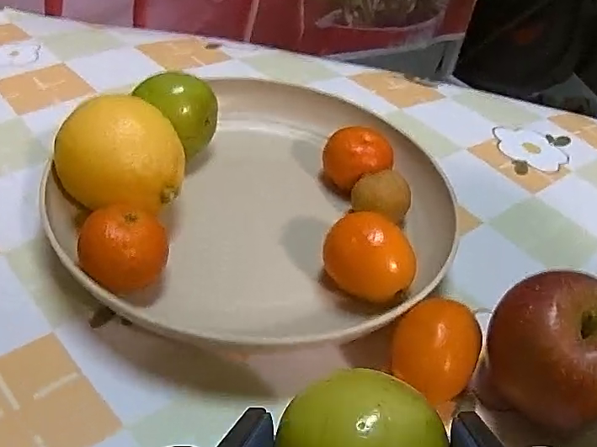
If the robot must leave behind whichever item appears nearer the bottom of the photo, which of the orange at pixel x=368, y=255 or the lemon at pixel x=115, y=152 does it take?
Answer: the lemon
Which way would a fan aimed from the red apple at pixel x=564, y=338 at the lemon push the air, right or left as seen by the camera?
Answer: left
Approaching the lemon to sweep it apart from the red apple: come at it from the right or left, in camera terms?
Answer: right
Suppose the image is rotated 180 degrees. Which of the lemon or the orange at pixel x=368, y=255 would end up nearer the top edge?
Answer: the orange
